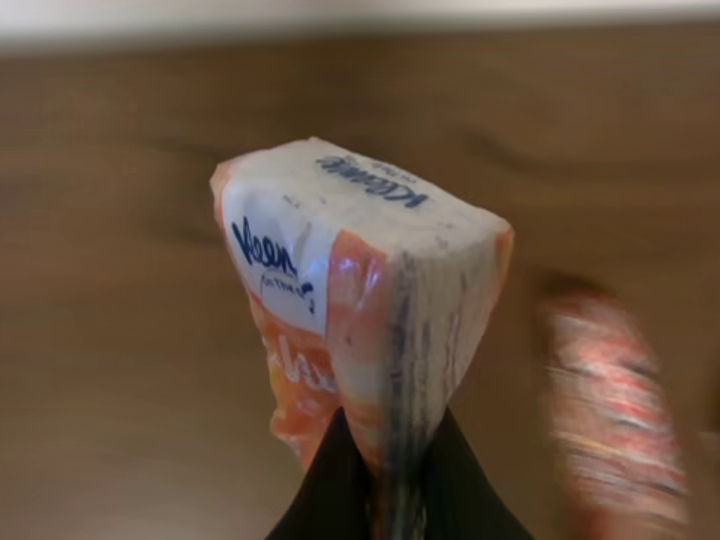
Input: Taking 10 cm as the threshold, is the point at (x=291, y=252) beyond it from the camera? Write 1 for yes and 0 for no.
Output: 0
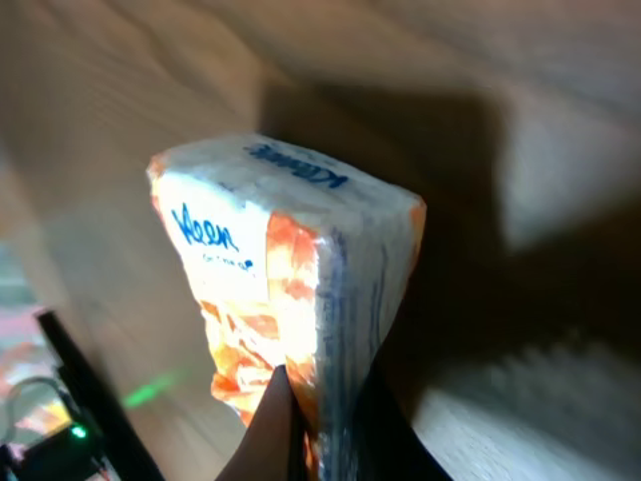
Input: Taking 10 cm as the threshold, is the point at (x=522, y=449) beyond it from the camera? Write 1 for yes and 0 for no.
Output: 0
